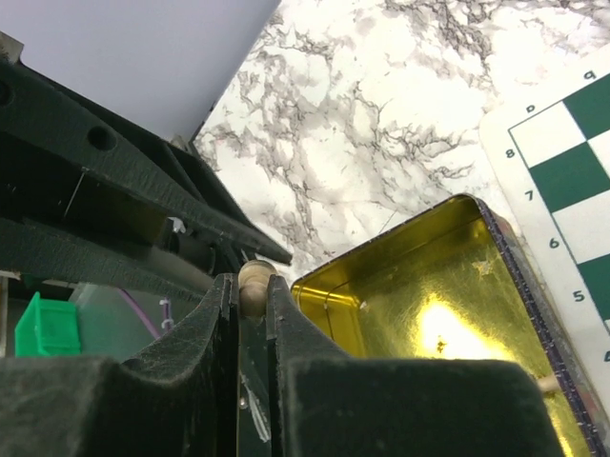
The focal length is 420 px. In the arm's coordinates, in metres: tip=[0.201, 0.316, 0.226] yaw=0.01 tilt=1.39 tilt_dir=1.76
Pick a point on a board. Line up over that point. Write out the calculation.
Board: pixel (578, 142)
Where the gripper would land: (481, 349)
Gap right in the picture ≈ 0.092 m
Gap up in the picture ≈ 0.121 m
Picture right, in the arm's axes = (cos(yaw), sin(yaw)) = (cos(0.01), sin(0.01)) = (1.000, 0.010)
Picture up, in the arm's axes = (-sin(yaw), cos(yaw)) = (-0.010, 1.000)
Move = gap right × picture right + gap up × picture up = 0.092 × (1.000, 0.010) + 0.121 × (-0.010, 1.000) = (0.091, 0.122) m
Goal = tip + move = (0.201, 0.316) + (0.091, 0.122) = (0.292, 0.438) m
Distance to move = √(0.091² + 0.122²) = 0.152 m
Already lined up (within 0.02 m)? 0.152 ≥ 0.02, so no
